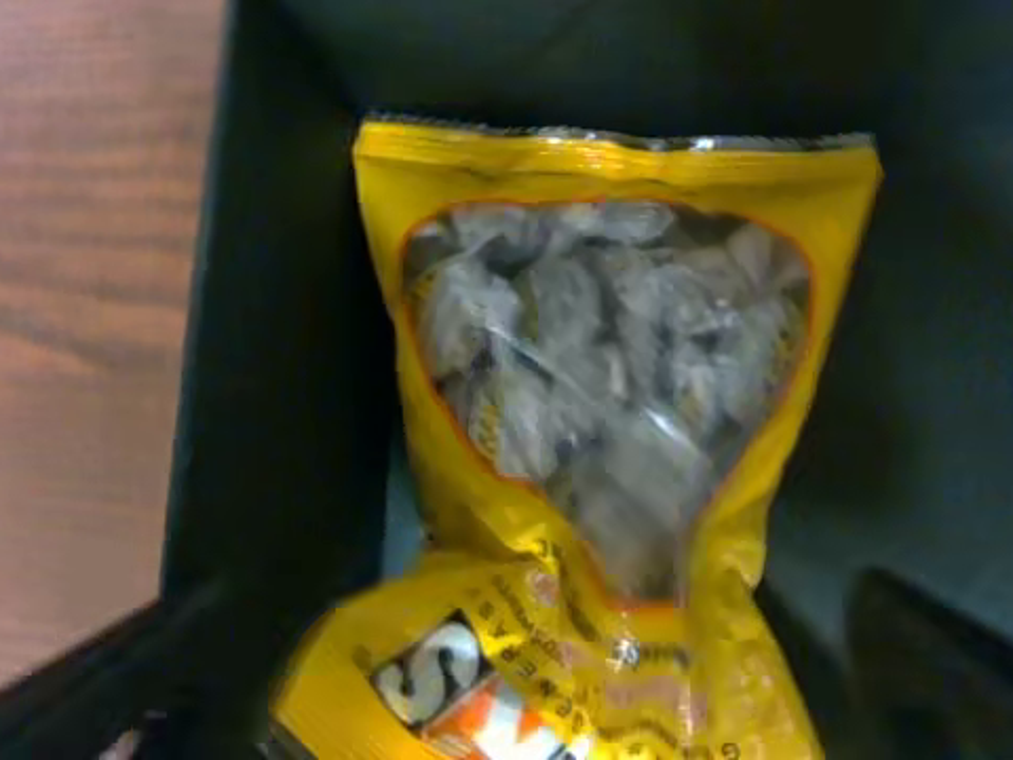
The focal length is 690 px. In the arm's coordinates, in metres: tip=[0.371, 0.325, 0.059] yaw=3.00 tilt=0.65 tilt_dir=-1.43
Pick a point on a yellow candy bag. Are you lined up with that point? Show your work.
Yellow candy bag: at (610, 267)
Spot straight below the gripper: (568, 598)
Offset right in the image ≈ 0.009 m
Offset up in the image ≈ 0.062 m
Image right, in the arm's axes = (cos(yaw), sin(yaw)) = (cos(3.00), sin(3.00)) = (-0.990, 0.141)
Image up, in the arm's axes = (-sin(yaw), cos(yaw)) = (-0.141, -0.990)
Move = offset right × image right + offset up × image up = 0.009 × (-0.990, 0.141) + 0.062 × (-0.141, -0.990) = (-0.018, -0.060) m
Target = tip + move = (0.371, 0.325) + (-0.018, -0.060) = (0.353, 0.265) m
Length of the move = √((-0.018)² + (-0.060)²) = 0.063 m
Lined up (within 0.02 m)? 0.063 ≥ 0.02, so no
